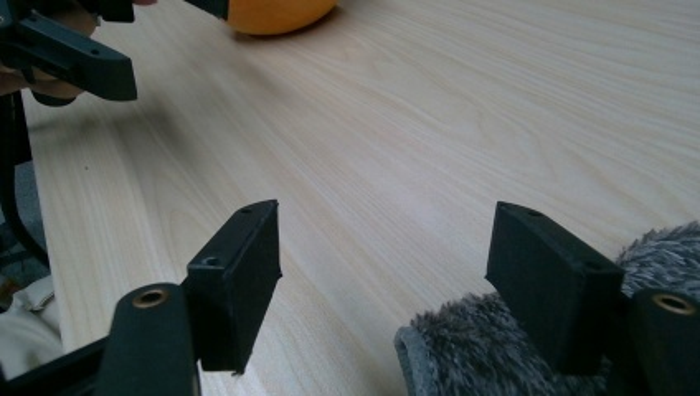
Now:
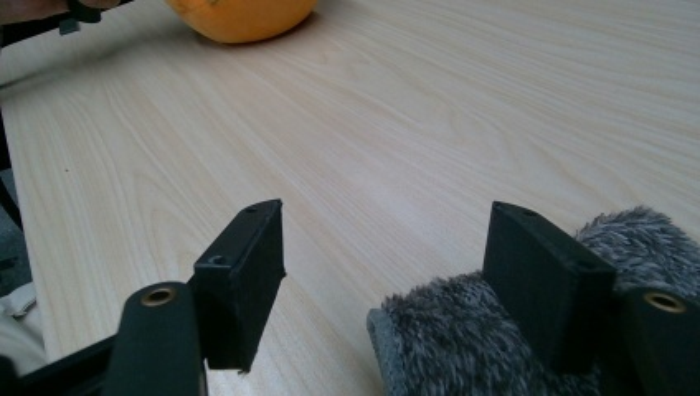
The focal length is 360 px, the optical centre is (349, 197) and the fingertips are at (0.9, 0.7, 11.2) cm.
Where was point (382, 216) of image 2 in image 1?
[407, 223]
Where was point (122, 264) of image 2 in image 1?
[141, 266]
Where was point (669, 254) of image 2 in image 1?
out of view
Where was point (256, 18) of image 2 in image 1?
[276, 9]
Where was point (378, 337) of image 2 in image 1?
[411, 360]
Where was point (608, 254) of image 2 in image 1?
[661, 276]
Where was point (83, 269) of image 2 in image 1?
[101, 270]
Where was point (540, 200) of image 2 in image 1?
[576, 209]
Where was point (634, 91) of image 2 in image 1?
[679, 93]
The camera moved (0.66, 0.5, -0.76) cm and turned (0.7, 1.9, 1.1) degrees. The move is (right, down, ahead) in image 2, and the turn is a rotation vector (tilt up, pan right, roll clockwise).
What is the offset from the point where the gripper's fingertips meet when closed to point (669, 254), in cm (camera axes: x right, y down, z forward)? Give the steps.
Match in image 1: out of view, so can't triangulate
Estimated depth ~ 12.2 cm
Right of the camera ~ 11.0 cm
Down from the camera ~ 2.0 cm
From the fingertips = (right, down, depth) - fingertips = (11.0, 2.0, 12.2) - (0.9, 0.7, 11.2) = (10.1, 1.3, 1.0) cm
Between the fingers? no
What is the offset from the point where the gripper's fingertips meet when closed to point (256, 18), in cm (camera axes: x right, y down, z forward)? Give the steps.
Match in image 1: (276, 9)
Lens distortion: small
With the camera's turn undone = (276, 9) rotated by (-0.7, -1.9, -1.1) degrees = (260, 15)
Disparity in x = 260 - 256 = 4 px, too small to triangulate
Estimated depth ~ 30.9 cm
Right of the camera = (x - centre x) * depth / focal length = (256 - 349) * 30.9 / 360 = -8.0 cm
Down from the camera = (y - centre y) * depth / focal length = (18 - 197) * 30.9 / 360 = -15.4 cm
From the fingertips = (right, down, depth) - fingertips = (-8.0, -15.4, 30.9) - (0.9, 0.7, 11.2) = (-8.9, -16.1, 19.7) cm
Between the fingers? no
